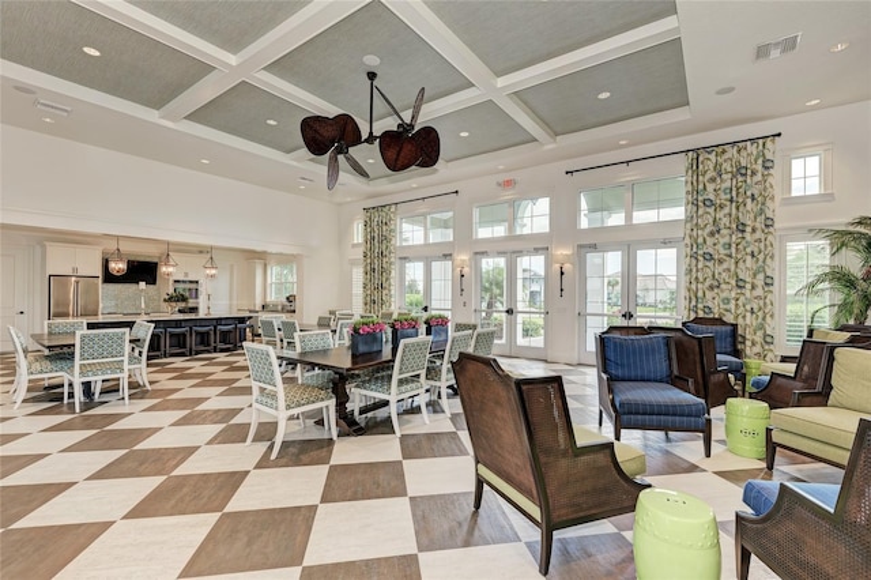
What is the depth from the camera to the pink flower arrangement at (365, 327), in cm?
409.0
